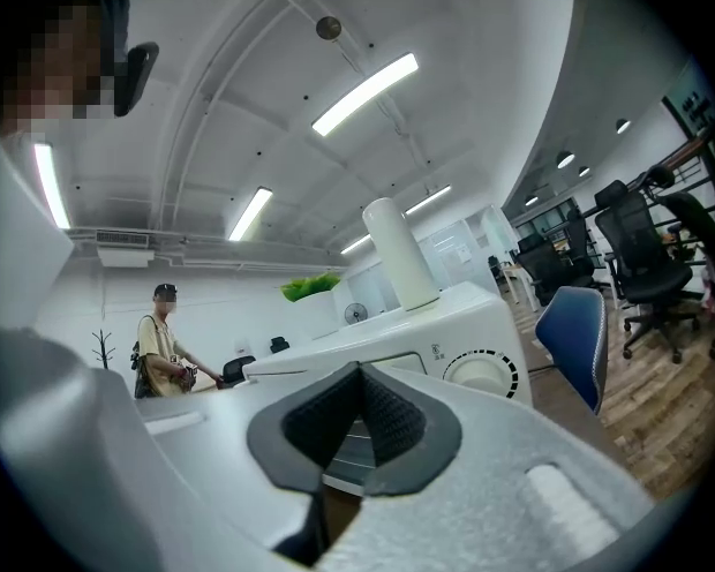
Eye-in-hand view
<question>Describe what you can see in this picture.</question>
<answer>Past the gripper's dark jaws is a white appliance with a round knob, in a bright room with office chairs, long ceiling lights and a person standing on the left.</answer>
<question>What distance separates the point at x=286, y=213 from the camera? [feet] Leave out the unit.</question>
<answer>12.0</answer>
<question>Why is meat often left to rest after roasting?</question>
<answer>So it keeps more of its juices.</answer>
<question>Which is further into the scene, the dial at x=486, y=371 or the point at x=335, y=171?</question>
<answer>point at x=335, y=171</answer>
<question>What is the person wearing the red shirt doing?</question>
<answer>The shirt is pale yellow; they're standing, reaching forward.</answer>
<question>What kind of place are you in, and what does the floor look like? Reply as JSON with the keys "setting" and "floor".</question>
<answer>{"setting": "office-like indoor room", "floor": "wood-look planks"}</answer>
